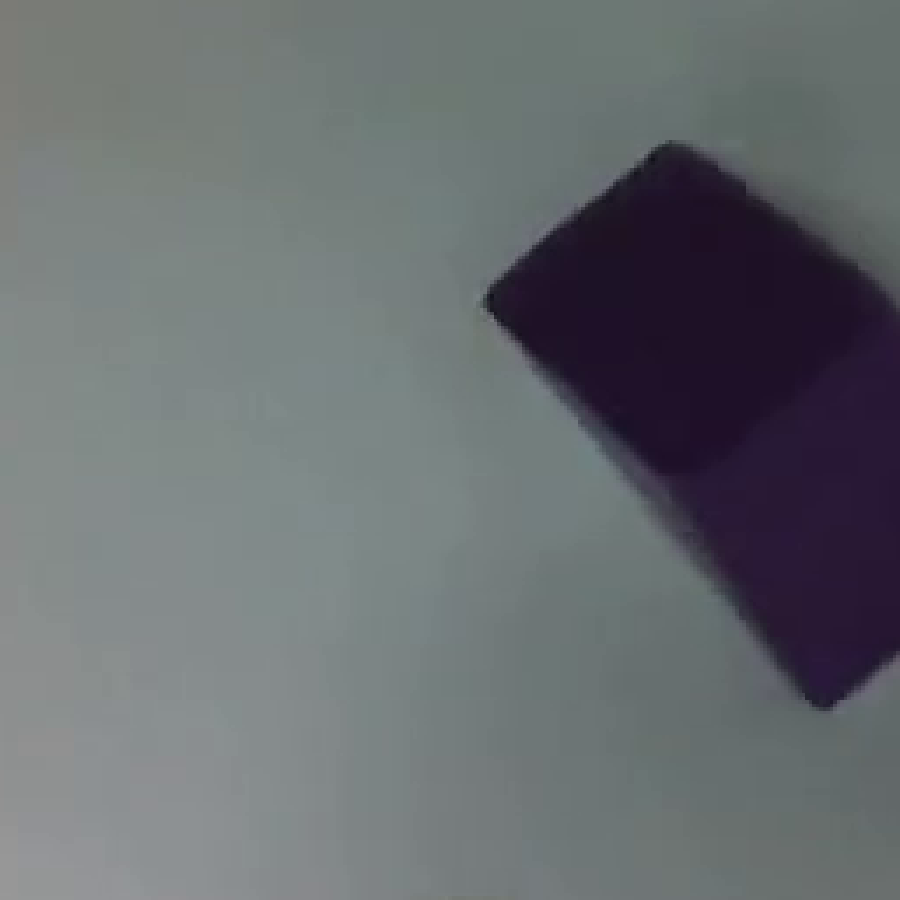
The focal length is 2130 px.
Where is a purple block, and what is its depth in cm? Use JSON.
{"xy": [740, 365], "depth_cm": 22.0}
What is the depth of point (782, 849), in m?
0.225
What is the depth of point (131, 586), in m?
0.221
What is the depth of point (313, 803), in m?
0.220
